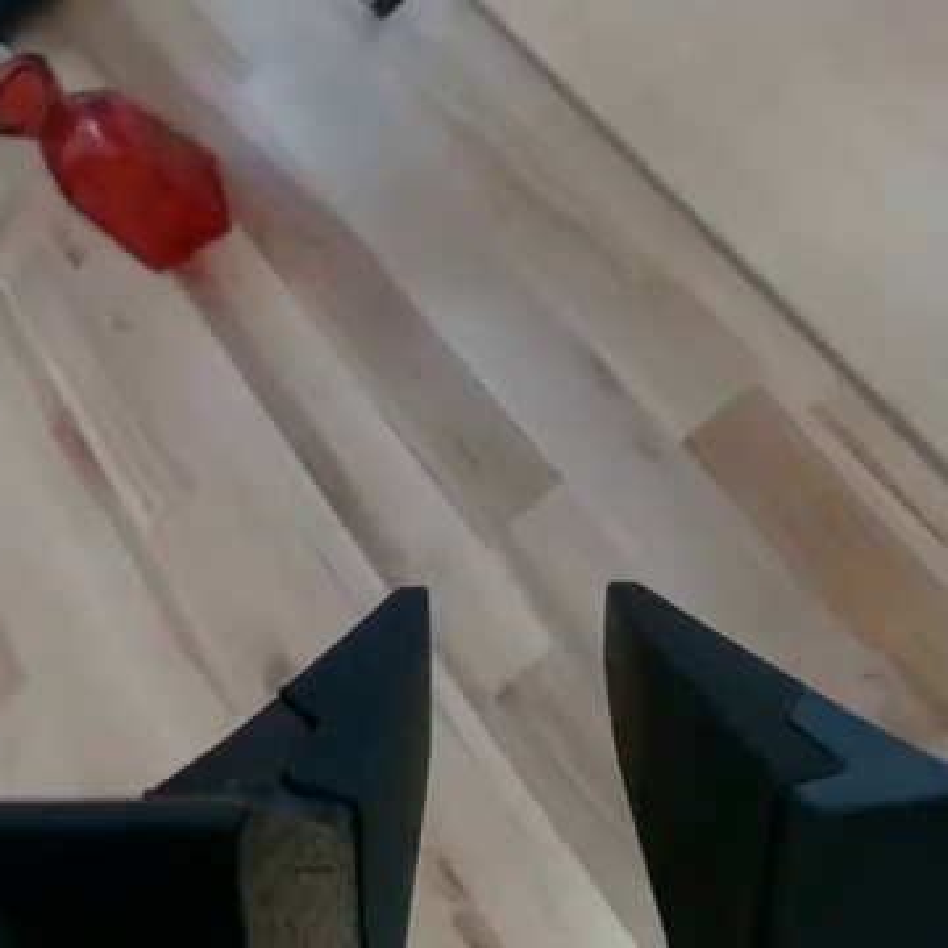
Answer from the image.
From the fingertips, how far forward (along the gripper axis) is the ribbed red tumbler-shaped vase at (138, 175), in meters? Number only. 0.318
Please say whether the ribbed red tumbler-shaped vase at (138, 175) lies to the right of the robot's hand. No
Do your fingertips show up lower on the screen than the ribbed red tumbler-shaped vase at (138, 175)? Yes
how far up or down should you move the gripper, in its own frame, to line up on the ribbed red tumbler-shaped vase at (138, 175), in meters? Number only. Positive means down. -0.047
